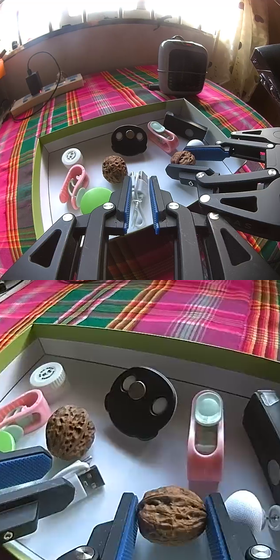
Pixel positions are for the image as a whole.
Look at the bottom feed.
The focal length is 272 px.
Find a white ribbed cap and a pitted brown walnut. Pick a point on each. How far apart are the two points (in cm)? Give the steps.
White ribbed cap: at (47, 376), depth ~ 17.7 cm
Pitted brown walnut: at (70, 432), depth ~ 13.9 cm
Offset in the image plane ~ 5.2 cm
Depth offset = 17.7 - 13.9 = 3.8 cm
Straight-line distance = sqrt(offset in the image plane**2 + depth offset**2) = sqrt(5.2**2 + 3.8**2) = 6.4 cm
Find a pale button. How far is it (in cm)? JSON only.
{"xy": [208, 408], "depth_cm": 14.3}
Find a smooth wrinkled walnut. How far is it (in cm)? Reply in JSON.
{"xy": [172, 514], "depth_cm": 10.6}
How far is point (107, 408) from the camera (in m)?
0.166
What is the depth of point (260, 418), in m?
0.134
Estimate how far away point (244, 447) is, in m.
0.152
